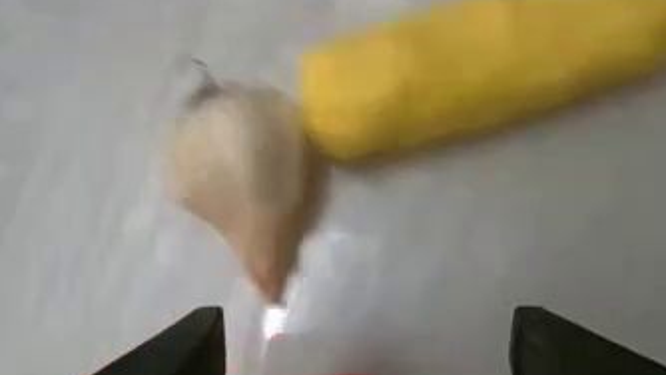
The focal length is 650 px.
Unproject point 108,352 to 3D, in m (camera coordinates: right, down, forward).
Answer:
(-0.077, 0.056, 0.215)

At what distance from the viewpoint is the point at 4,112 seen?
9.29 inches

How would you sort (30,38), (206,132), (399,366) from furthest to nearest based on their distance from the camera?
(30,38) > (399,366) > (206,132)

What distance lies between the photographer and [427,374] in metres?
0.202

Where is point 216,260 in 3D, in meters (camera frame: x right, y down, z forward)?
(-0.040, 0.025, 0.217)

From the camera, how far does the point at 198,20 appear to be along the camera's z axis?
23.4 cm

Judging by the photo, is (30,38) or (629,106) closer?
(629,106)

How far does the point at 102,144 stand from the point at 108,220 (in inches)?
1.09

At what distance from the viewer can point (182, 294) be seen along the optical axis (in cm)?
21.6

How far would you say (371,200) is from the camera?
0.215m

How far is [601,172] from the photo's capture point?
0.684 ft

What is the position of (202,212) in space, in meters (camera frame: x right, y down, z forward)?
(-0.039, 0.008, 0.189)

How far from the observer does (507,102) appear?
189 mm

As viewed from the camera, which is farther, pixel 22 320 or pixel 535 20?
pixel 22 320

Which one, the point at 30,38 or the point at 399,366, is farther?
the point at 30,38

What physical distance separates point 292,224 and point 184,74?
0.234 ft

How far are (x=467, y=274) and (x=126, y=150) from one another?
125 mm

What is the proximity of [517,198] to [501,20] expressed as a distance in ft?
0.187

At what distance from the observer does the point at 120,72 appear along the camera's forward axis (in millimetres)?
234

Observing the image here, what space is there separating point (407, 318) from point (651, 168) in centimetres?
9.0

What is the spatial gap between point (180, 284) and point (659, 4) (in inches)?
6.65

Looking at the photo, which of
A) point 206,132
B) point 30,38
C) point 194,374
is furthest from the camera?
point 30,38

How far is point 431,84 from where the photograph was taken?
18.2cm
